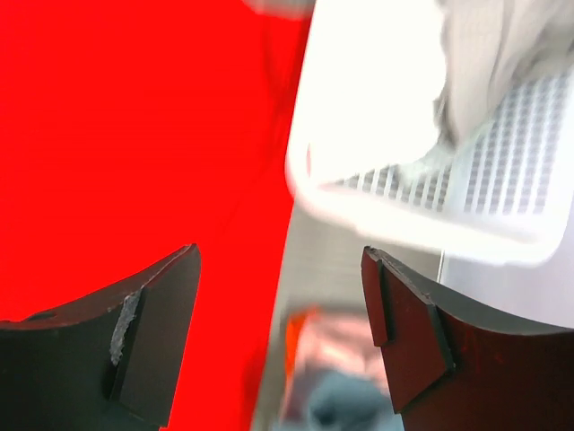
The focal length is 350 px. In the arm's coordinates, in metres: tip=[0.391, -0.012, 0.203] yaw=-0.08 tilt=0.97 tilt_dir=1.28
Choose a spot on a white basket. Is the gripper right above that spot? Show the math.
White basket: at (495, 208)
Where the gripper would land: (226, 246)
Offset right in the image: about 0.268 m
Offset up in the image: about 0.040 m
Image right, in the arm's axes = (cos(yaw), sin(yaw)) = (cos(-0.08), sin(-0.08)) = (0.997, -0.080)
Image up, in the arm's axes = (-sin(yaw), cos(yaw)) = (0.080, 0.997)
Move = offset right * image right + offset up * image up = 0.268 * (0.997, -0.080) + 0.040 * (0.080, 0.997) = (0.270, 0.018) m
Target = tip + move = (0.391, -0.012) + (0.270, 0.018) = (0.661, 0.006) m
Distance to move = sqrt(0.270^2 + 0.018^2) = 0.271 m
Lined up (within 0.02 m)? 0.271 >= 0.02, so no
